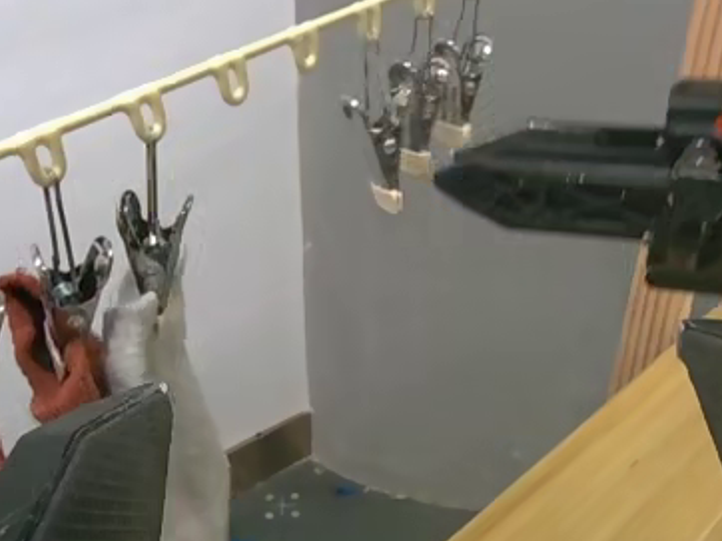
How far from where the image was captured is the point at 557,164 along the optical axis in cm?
23.3

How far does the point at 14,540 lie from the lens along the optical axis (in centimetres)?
6.6

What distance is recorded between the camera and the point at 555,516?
1.259ft

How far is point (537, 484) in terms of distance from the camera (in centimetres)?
40.8

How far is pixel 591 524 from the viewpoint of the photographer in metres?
0.379

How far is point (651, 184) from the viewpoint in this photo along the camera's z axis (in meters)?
0.224

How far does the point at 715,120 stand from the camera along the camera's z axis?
0.227 m

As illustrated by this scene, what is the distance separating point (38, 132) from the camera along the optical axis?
0.201 metres

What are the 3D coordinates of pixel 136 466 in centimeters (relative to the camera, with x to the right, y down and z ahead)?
(-2.6, 2.3, 9.2)

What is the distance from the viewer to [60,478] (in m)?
0.074
